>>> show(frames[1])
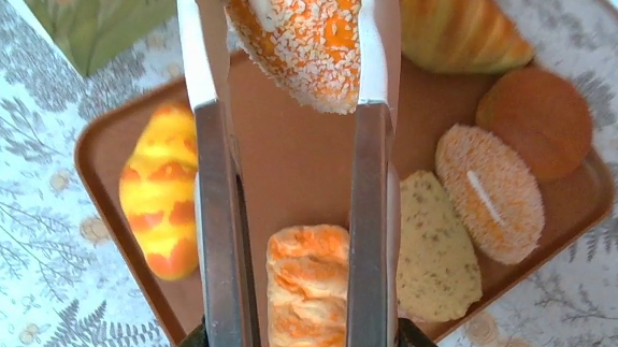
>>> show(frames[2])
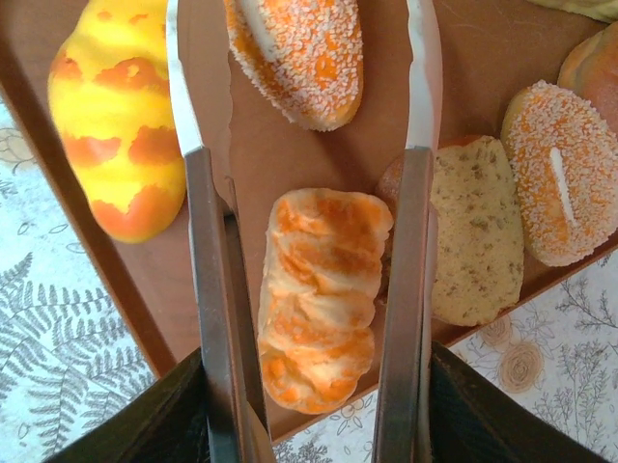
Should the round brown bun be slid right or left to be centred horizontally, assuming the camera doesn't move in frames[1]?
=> Left.
